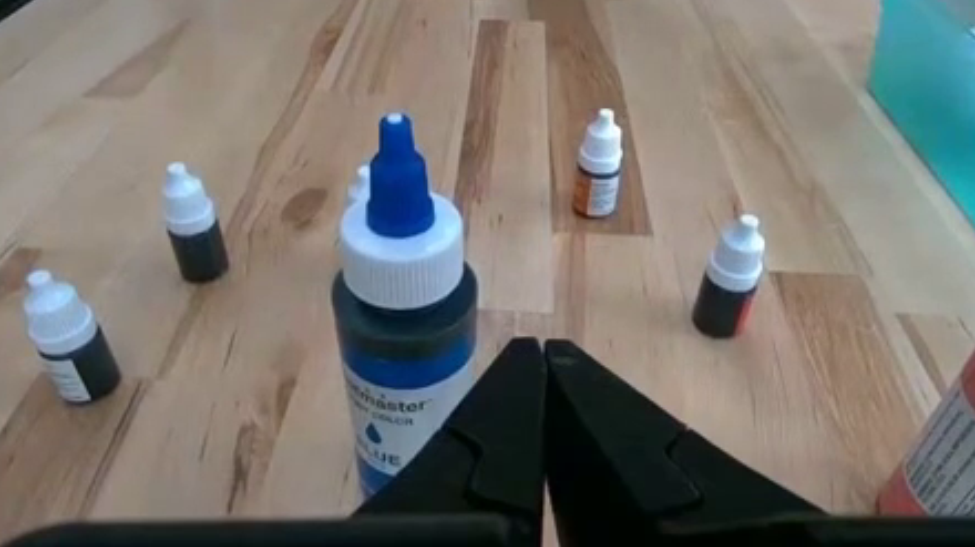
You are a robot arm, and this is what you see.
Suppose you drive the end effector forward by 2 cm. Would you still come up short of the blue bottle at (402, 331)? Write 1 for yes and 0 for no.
1

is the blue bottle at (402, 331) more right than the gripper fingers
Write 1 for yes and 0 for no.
0

